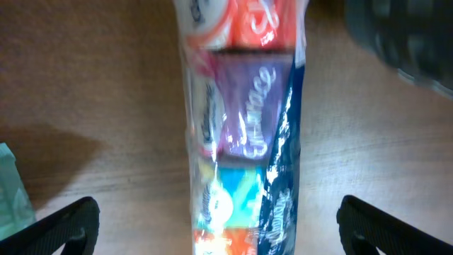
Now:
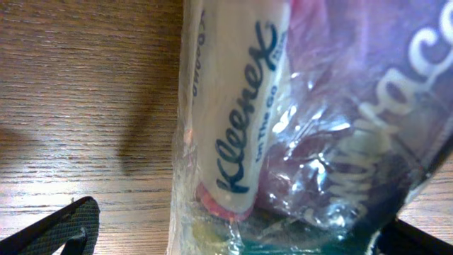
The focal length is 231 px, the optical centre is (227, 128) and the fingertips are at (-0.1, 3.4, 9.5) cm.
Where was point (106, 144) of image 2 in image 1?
[146, 143]
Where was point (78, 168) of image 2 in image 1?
[131, 160]
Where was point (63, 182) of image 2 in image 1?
[124, 169]
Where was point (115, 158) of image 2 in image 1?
[152, 151]
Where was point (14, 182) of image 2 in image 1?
[96, 172]
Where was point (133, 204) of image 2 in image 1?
[165, 180]
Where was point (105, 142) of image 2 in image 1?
[145, 141]
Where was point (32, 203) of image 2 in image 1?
[106, 184]
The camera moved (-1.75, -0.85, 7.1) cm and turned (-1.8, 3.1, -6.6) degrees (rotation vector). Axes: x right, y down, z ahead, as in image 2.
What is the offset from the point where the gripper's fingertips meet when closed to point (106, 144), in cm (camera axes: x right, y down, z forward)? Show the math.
Match in image 1: (146, 143)
Lens distortion: small
Corrected for the turn = (146, 143) rotated by (1.8, -3.1, 6.6) degrees = (131, 126)
Disparity in x = 131 − 106 = 25 px
Pixels from centre = 131 − 227 = -96 px
Depth = (focal length × move right − pixels from centre × move ahead) / disparity = (231 × (-1.75) − (-96) × 7.1) / 25 = (-404.25 − (-681.6)) / 25 = 277.35 / 25 = 11.1 cm
Right of the camera = (x − centre x) × depth / focal length = (106 − 227) × 11.1 / 231 = -5.8 cm
Down from the camera = (y − centre y) × depth / focal length = (144 − 128) × 11.1 / 231 = 0.8 cm
From the fingertips = (right, down, depth) − fingertips = (-5.8, 0.8, 11.1) − (-0.1, 3.4, 9.5) = (-5.7, -2.6, 1.6) cm
Between the fingers? no
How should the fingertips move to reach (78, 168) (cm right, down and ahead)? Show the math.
Match in image 1: (131, 160)
Lens distortion: small
Corrected for the turn = (131, 160) rotated by (1.8, -3.1, 6.6) degrees = (114, 141)
Disparity in x = 114 − 78 = 36 px
Pixels from centre = 114 − 227 = -113 px
Depth = (focal length × move right − pixels from centre × move ahead) / disparity = (231 × (-1.75) − (-113) × 7.1) / 36 = (-404.25 − (-802.3)) / 36 = 398.05 / 36 = 11.1 cm
Right of the camera = (x − centre x) × depth / focal length = (78 − 227) × 11.1 / 231 = -7.2 cm
Down from the camera = (y − centre y) × depth / focal length = (168 − 128) × 11.1 / 231 = 1.9 cm
From the fingertips = (right, down, depth) − fingertips = (-7.2, 1.9, 11.1) − (-0.1, 3.4, 9.5) = (-7.1, -1.5, 1.6) cm
Between the fingers? no
